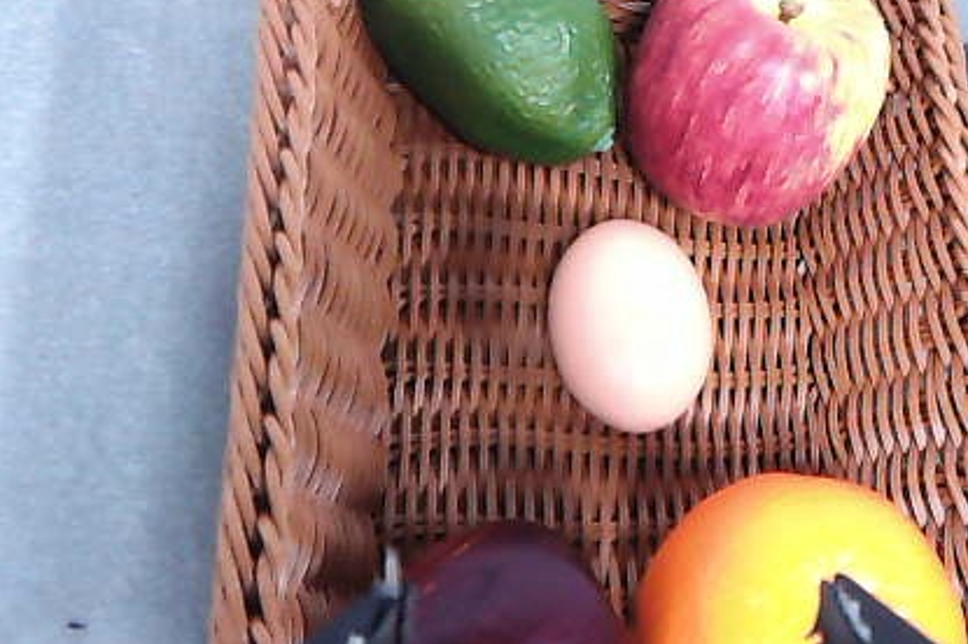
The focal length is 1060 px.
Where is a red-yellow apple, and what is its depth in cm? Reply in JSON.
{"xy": [763, 54], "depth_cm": 27.4}
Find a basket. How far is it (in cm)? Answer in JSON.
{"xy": [404, 416], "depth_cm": 28.7}
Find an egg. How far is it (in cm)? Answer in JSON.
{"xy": [628, 304], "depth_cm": 27.6}
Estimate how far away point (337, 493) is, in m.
0.247
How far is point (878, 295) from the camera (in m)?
0.317
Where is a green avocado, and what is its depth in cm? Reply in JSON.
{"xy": [484, 19], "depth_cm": 27.9}
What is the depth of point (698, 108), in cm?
28.3
